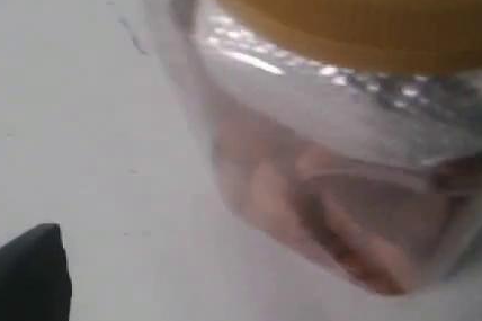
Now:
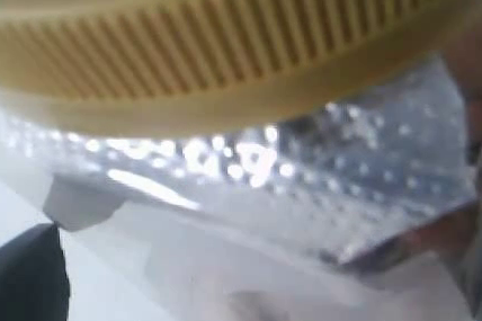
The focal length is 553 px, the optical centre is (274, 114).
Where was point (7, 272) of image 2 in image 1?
on the gripper
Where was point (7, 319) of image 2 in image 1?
on the gripper
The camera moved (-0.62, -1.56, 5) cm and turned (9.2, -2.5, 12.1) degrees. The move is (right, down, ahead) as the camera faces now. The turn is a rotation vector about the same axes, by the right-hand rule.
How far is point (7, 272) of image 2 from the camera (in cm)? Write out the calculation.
In image 1: it moves with the camera, so can't triangulate
Estimated depth ≈ 9.5 cm
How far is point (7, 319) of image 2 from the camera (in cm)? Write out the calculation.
In image 1: it moves with the camera, so can't triangulate
Estimated depth ≈ 9.5 cm
